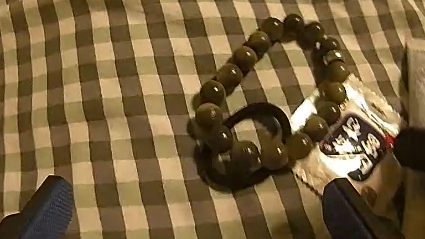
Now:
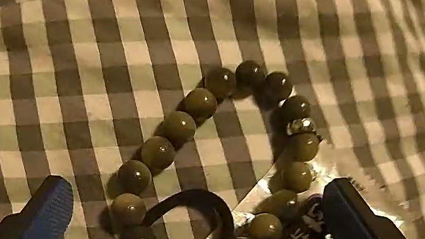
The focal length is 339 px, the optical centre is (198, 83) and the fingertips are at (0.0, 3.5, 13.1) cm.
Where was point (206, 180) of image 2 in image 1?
[267, 98]
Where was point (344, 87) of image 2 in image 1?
[365, 38]
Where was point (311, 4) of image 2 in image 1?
out of view
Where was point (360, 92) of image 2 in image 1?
[378, 41]
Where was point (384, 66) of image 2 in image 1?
[395, 22]
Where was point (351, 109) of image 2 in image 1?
[372, 54]
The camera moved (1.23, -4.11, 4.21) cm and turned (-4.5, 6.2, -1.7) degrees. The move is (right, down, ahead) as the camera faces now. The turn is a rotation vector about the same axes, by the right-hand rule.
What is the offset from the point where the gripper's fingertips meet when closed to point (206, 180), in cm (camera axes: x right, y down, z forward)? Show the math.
In image 1: (267, 98)
Lens distortion: small
With the camera's turn undone = (267, 98) rotated by (4.5, -6.2, 1.7) degrees = (229, 73)
Parallax in y = 73 - 180 = -107 px
Pixels from centre = 73 - 83 = -10 px
Depth = (focal length * move down - pixels from centre * move ahead) / parallax = (339 * (-4.11) - (-10) * 4.21) / (-107) = (-1393.29 - (-42.1)) / (-107) = -1351.19 / (-107) = 12.6 cm
Right of the camera = (x - centre x) * depth / focal length = (206 - 198) * 12.6 / 339 = 0.3 cm
Down from the camera = (y - centre y) * depth / focal length = (180 - 83) * 12.6 / 339 = 3.6 cm
From the fingertips = (right, down, depth) - fingertips = (0.3, 3.6, 12.6) - (0.0, 3.5, 13.1) = (0.3, 0.1, -0.5) cm
If I closed now, would that point be between the fingertips? yes
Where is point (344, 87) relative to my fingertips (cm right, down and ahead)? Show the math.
In image 1: (365, 38)
Lens distortion: too large to triangulate
Depth by eye ≈ 14.0 cm
Right of the camera ≈ 6.5 cm
Down from the camera ≈ 0.2 cm
From the fingertips = (right, down, depth) - fingertips = (6.5, 0.2, 14.0) - (0.0, 3.5, 13.1) = (6.5, -3.3, 0.9) cm
If I closed now, would that point be between the fingertips? no
